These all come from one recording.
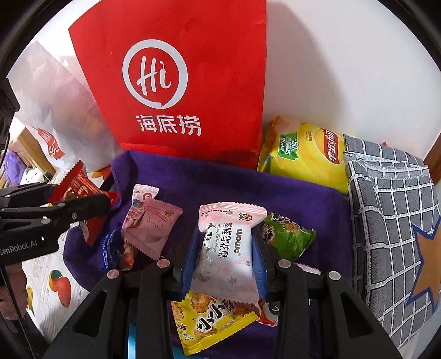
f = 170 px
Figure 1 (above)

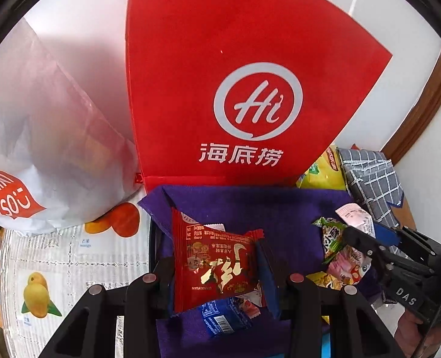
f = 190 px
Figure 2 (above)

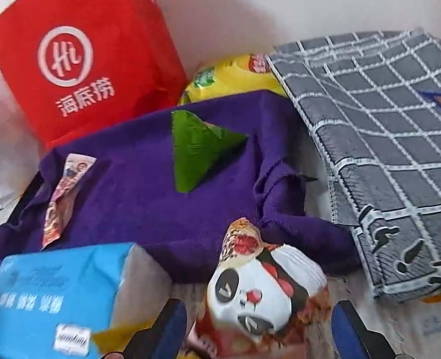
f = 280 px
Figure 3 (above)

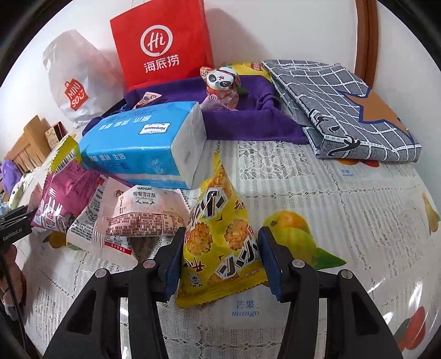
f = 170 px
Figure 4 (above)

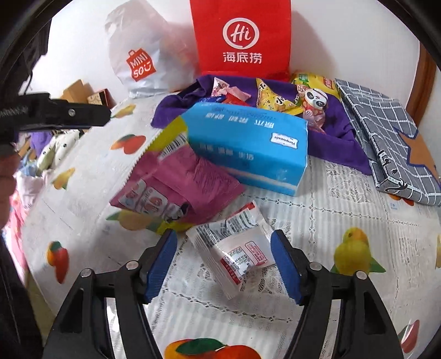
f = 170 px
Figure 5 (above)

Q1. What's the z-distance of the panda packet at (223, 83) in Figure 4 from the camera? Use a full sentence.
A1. The camera's distance to the panda packet at (223, 83) in Figure 4 comes out to 20.4 centimeters.

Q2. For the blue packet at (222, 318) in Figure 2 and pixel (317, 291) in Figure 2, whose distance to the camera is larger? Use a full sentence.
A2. Of the blue packet at (222, 318) in Figure 2 and pixel (317, 291) in Figure 2, the more distant from the viewpoint is the blue packet at (222, 318) in Figure 2.

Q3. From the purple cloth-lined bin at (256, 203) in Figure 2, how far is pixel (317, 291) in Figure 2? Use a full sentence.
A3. The distance separating the purple cloth-lined bin at (256, 203) in Figure 2 and pixel (317, 291) in Figure 2 is roughly 19.7 centimeters.

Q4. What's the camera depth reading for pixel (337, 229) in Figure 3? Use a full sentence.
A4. The estimated depth of pixel (337, 229) in Figure 3 from the camera is 16.7 centimeters.

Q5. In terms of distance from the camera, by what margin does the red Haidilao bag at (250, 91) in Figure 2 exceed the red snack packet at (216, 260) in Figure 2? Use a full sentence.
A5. From the viewpoint, the red Haidilao bag at (250, 91) in Figure 2 is farther than the red snack packet at (216, 260) in Figure 2 by approximately 5.5 centimeters.

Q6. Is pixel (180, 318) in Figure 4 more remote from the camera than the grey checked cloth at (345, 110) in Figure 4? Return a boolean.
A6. false

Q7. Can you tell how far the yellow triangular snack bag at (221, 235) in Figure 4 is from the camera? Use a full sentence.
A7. From the lens, the yellow triangular snack bag at (221, 235) in Figure 4 is about 9.0 centimeters away.

